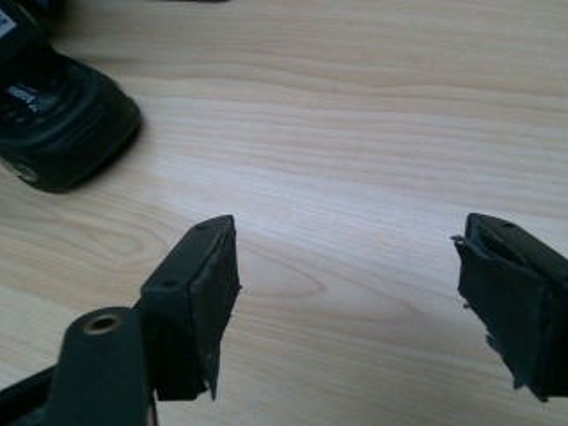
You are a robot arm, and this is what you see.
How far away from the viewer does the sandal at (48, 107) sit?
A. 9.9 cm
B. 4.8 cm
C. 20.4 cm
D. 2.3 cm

C

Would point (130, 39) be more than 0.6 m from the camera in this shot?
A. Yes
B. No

B

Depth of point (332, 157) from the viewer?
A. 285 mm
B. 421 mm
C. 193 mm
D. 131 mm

C

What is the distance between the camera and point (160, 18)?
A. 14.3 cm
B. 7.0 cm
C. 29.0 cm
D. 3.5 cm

C

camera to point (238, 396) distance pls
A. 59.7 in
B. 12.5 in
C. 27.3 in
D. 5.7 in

D

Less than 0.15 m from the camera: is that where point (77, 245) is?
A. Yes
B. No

B

